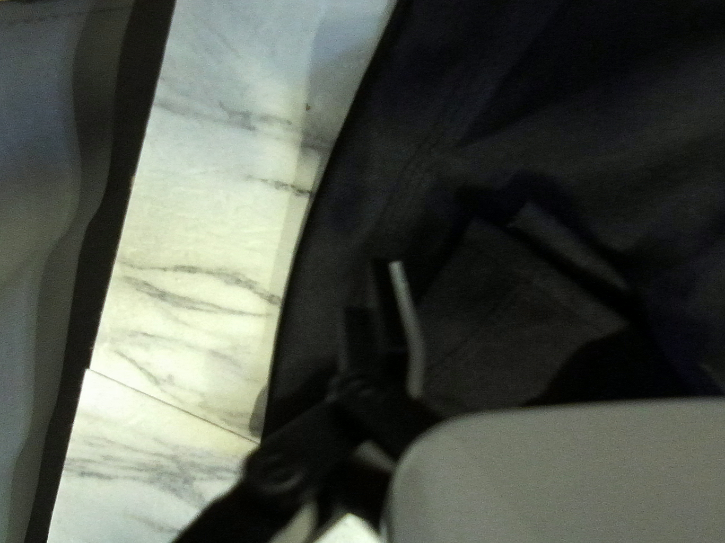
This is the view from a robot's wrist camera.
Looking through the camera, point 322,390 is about 20 centimeters away.
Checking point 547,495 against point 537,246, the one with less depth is point 547,495.
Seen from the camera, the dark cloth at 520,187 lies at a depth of 16 centimeters.
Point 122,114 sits 17 centimeters from the camera.
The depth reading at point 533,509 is 7 centimeters.
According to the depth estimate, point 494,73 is 14 centimeters from the camera.
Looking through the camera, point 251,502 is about 9 centimeters away.
